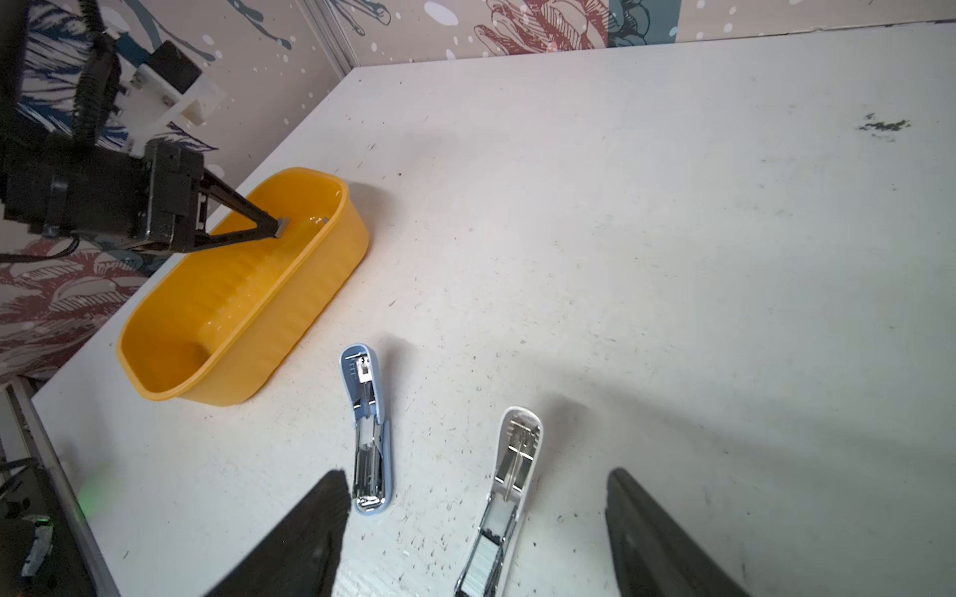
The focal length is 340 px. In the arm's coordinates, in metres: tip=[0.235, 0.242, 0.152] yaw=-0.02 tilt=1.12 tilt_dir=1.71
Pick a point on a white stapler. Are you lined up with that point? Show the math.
White stapler: at (517, 465)
Going straight down, the gripper lands at: (547, 520)
Error right in the picture: about -0.013 m
Error up in the picture: about 0.026 m
Picture right, in the arm's axes = (cos(yaw), sin(yaw)) = (cos(-0.02), sin(-0.02)) = (1.000, -0.020)
Picture up, in the arm's axes = (-sin(yaw), cos(yaw)) = (0.020, 1.000)
Move = error right * picture right + error up * picture up = -0.013 * (1.000, -0.020) + 0.026 * (0.020, 1.000) = (-0.012, 0.026) m
New position = tip + move = (0.235, 0.242) + (-0.012, 0.026) = (0.223, 0.268) m
Distance to move = sqrt((-0.012)^2 + 0.026^2) = 0.029 m
Lined up (within 0.02 m)? 0.029 >= 0.02, so no
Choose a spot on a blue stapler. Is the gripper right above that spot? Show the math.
Blue stapler: at (367, 429)
Going straight down, the gripper lands at: (547, 520)
Error right in the picture: about -0.124 m
Error up in the picture: about 0.057 m
Picture right, in the arm's axes = (cos(yaw), sin(yaw)) = (cos(-0.02), sin(-0.02)) = (1.000, -0.020)
Picture up, in the arm's axes = (-sin(yaw), cos(yaw)) = (0.020, 1.000)
Move = error right * picture right + error up * picture up = -0.124 * (1.000, -0.020) + 0.057 * (0.020, 1.000) = (-0.123, 0.059) m
New position = tip + move = (0.235, 0.242) + (-0.123, 0.059) = (0.112, 0.301) m
Distance to move = sqrt((-0.123)^2 + 0.059^2) = 0.136 m
Lined up (within 0.02 m)? 0.136 >= 0.02, so no
